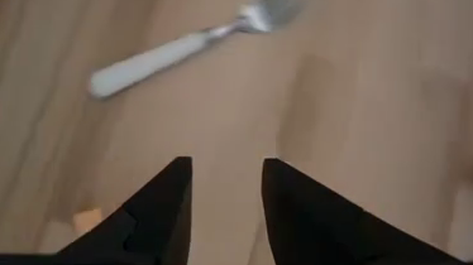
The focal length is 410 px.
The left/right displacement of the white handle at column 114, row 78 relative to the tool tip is 66 millimetres left.
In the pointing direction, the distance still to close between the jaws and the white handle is 167 millimetres.
